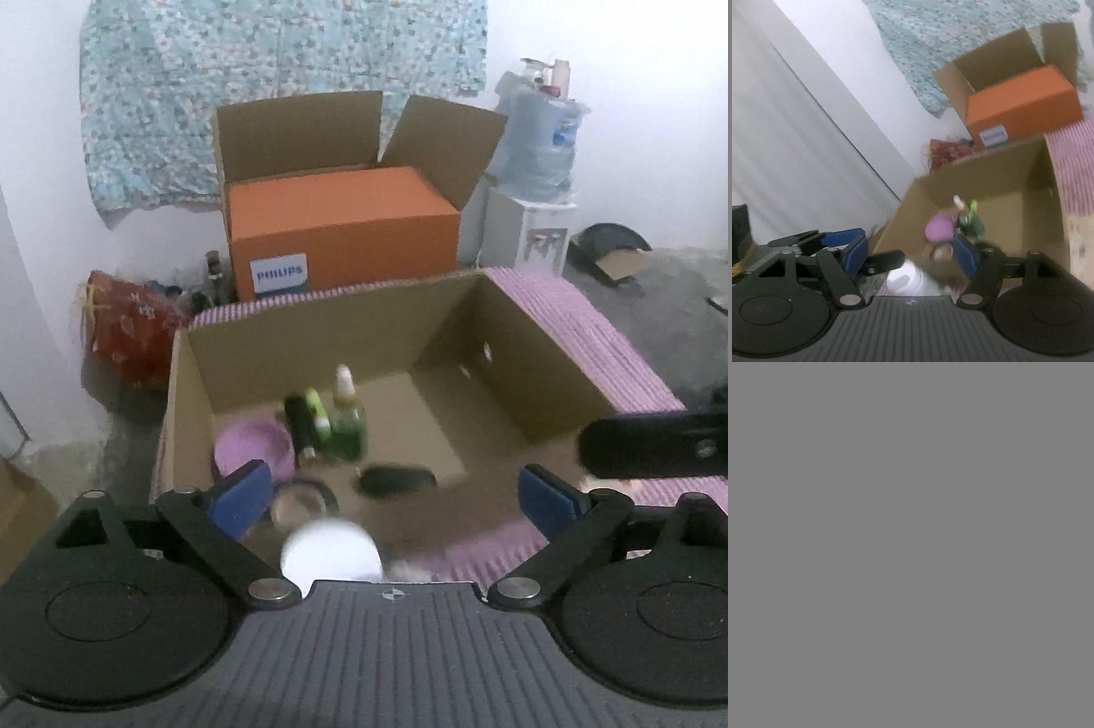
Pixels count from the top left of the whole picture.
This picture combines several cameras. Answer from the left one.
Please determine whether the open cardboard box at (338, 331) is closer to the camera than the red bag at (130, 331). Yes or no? yes
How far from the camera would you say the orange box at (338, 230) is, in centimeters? 67.1 cm
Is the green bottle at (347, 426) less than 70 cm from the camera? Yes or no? yes
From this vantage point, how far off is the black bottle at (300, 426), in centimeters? 37.0 cm
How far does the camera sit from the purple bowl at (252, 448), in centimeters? 36.1 cm
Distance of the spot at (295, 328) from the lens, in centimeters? 38.0 cm
